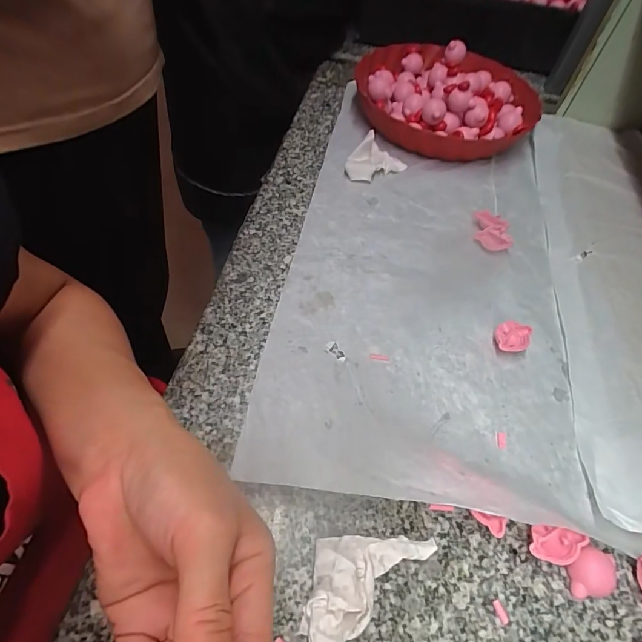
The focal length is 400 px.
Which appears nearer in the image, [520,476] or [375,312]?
[520,476]

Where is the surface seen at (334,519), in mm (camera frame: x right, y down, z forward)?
(9, 134, 272)

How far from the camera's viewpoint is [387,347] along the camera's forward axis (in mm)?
352

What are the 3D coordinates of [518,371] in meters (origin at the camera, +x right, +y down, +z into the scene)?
(0.172, 0.044, 0.352)

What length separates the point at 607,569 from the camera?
0.855ft

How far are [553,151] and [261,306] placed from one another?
0.446m

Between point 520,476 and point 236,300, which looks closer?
point 520,476

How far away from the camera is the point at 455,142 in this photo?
1.592 ft

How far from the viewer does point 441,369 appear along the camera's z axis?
0.346 meters

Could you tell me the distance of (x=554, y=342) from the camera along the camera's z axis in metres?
0.368

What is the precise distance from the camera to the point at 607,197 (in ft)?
1.558

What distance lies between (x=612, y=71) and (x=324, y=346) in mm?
539

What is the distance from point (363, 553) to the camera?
0.251m

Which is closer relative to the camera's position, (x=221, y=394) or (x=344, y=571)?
(x=344, y=571)

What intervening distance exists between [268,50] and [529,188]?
1.692 feet

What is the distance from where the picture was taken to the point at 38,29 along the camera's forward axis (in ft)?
0.883

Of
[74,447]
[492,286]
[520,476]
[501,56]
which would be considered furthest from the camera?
[501,56]

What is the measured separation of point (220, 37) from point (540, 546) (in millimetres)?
702

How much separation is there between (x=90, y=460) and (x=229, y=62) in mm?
698

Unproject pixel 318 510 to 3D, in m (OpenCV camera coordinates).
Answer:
(-0.002, 0.129, 0.275)

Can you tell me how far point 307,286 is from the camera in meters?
0.383

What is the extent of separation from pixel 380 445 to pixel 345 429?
1.06 inches

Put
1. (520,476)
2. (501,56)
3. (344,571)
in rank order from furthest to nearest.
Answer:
1. (501,56)
2. (520,476)
3. (344,571)
